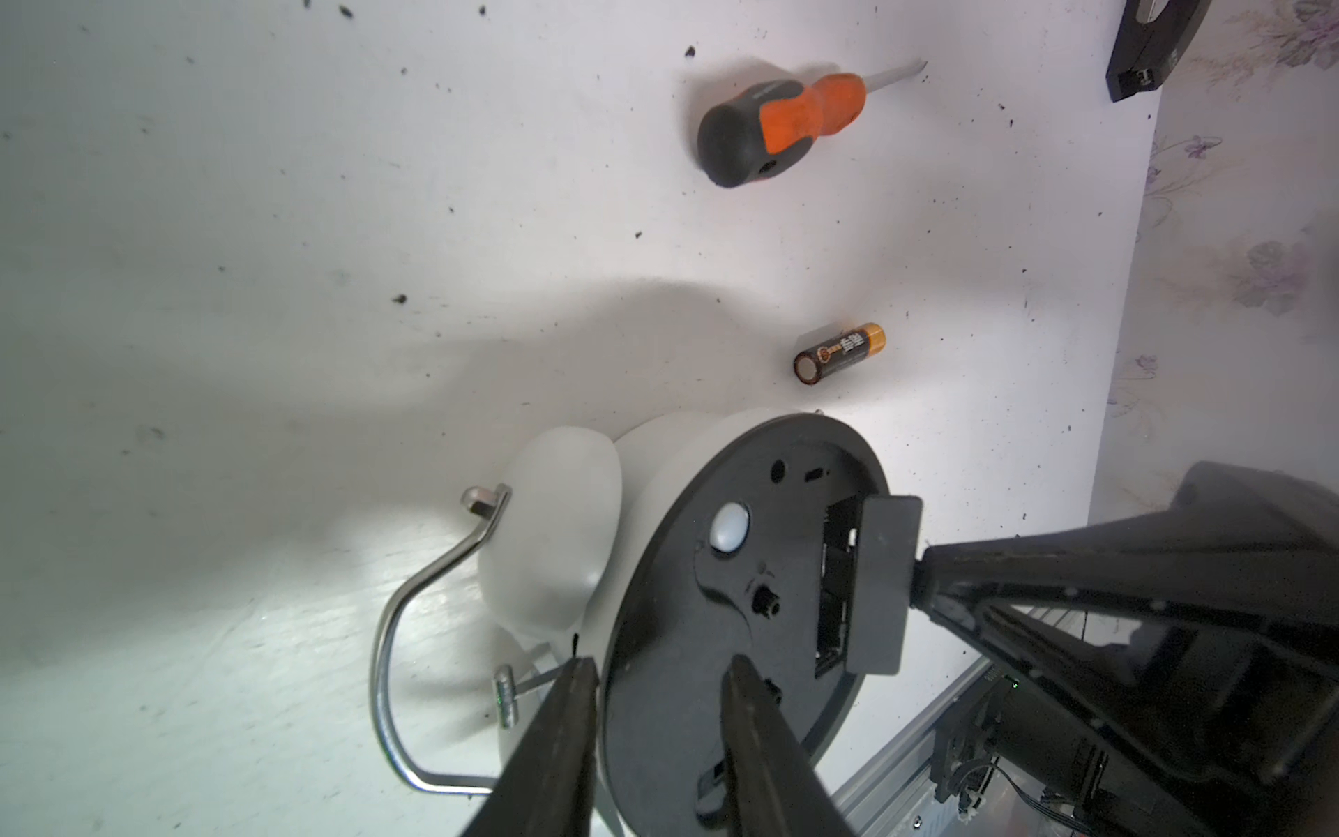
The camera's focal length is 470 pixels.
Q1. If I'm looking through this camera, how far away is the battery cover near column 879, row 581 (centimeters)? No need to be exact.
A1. 14

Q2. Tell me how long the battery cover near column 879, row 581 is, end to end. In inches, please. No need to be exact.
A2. 2

